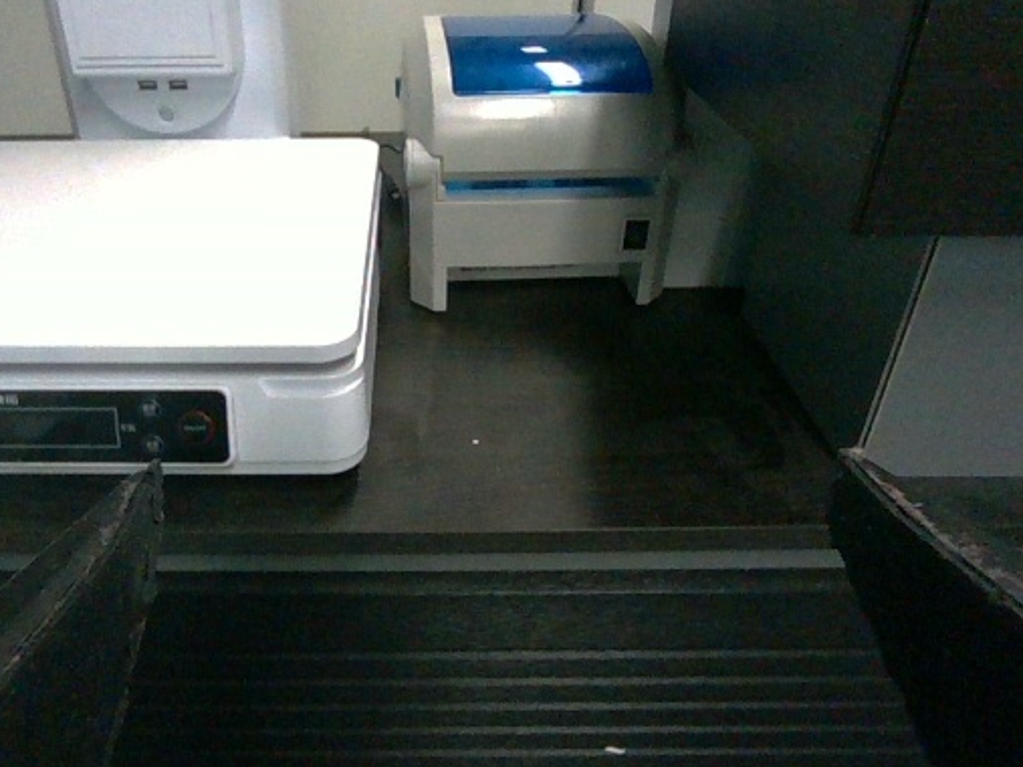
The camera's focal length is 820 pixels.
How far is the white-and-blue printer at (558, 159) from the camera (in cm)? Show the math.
Real size ≈ 16.9 cm
Edges: (406, 164), (684, 156)
Apparent size = √((684 - 406)² + (164 - 156)²) = 278 px
Depth = focal length · real size / apparent size = 820 · 16.9 / 278 = 49.8 cm
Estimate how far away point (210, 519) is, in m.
0.379
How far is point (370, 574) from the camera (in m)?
0.385
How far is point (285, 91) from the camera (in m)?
0.670
